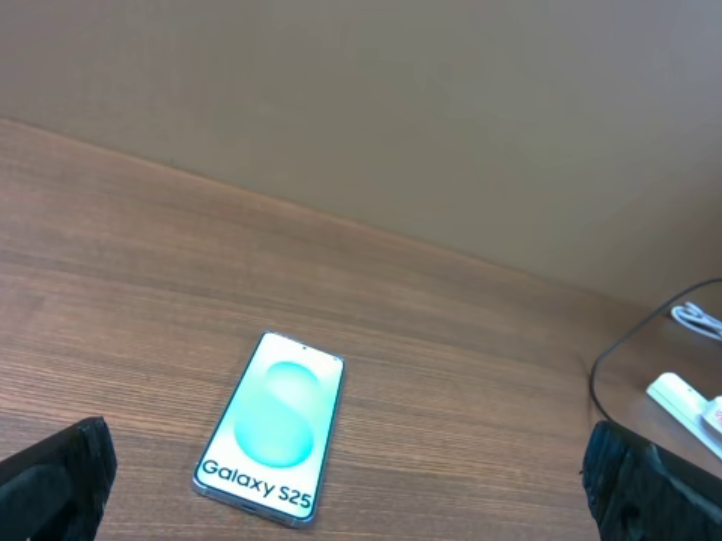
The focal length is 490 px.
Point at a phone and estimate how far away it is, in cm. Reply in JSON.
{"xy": [260, 463], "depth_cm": 28.2}
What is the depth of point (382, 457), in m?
0.332
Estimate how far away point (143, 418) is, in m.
0.286
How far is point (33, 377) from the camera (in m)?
0.280
